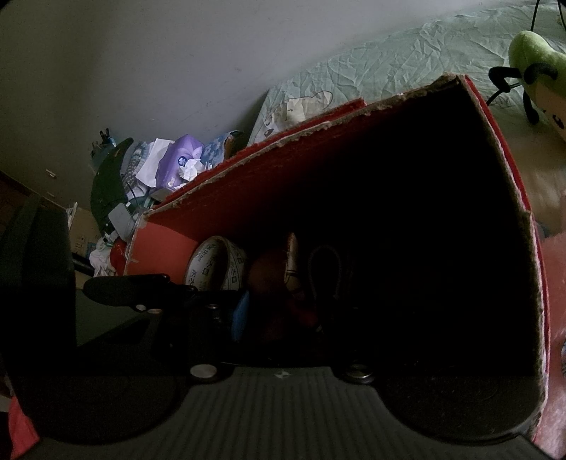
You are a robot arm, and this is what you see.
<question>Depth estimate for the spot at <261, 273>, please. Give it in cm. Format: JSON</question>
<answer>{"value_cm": 21.3}</answer>
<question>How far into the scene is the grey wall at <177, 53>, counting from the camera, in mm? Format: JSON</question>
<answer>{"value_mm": 434}</answer>
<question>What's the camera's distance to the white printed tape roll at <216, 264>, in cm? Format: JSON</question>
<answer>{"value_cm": 28.3}</answer>
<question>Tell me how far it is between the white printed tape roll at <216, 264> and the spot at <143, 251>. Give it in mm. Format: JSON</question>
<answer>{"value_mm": 83}</answer>
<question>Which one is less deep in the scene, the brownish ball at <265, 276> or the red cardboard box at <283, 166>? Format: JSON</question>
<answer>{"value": "red cardboard box"}</answer>
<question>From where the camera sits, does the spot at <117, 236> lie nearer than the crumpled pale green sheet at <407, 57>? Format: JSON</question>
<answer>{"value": false}</answer>
